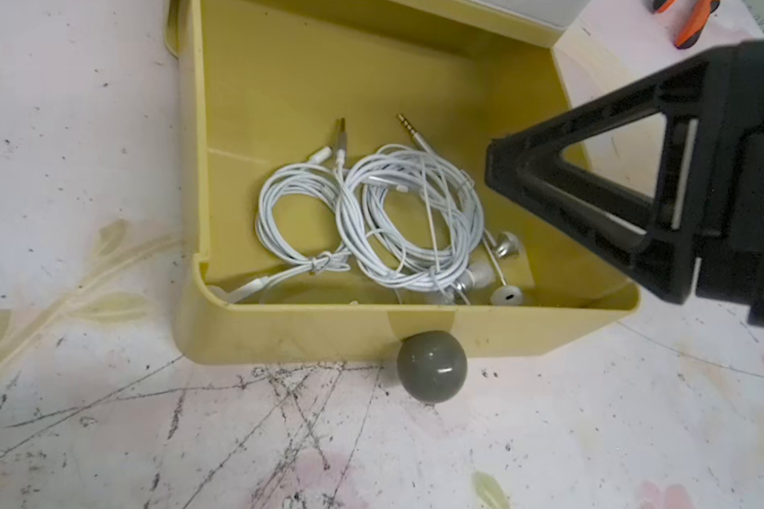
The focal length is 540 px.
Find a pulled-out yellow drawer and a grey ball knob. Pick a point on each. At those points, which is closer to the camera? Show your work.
Pulled-out yellow drawer: at (296, 52), depth ~ 29.7 cm
Grey ball knob: at (430, 362), depth ~ 21.3 cm
Compare the depths: 21.3 < 29.7
Closer to the camera: grey ball knob
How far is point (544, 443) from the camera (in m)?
0.266
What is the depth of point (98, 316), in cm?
21.1
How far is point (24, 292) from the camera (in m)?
0.204
